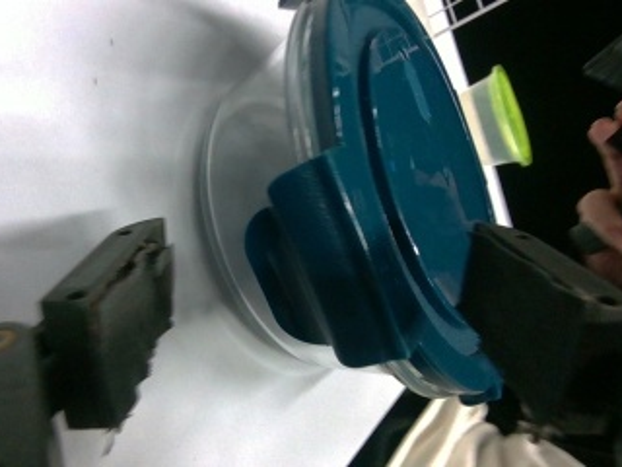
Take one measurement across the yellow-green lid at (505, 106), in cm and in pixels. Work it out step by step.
Physical span ≈ 10.0 cm
Endpoints: (493, 69), (525, 166)
Apparent span = sqrt((525 - 493)^2 + (166 - 69)^2) = 102 px
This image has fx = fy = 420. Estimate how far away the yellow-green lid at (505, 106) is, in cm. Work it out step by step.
Distance from the camera = focal length * physical span / apparent span = 420 * 10.0 / 102 = 41.2 cm
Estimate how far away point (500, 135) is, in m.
0.399
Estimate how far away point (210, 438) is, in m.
0.131
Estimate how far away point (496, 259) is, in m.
0.083
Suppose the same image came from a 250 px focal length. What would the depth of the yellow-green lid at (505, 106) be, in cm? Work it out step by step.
Distance from the camera = focal length * physical span / apparent span = 250 * 10.0 / 102 = 24.5 cm
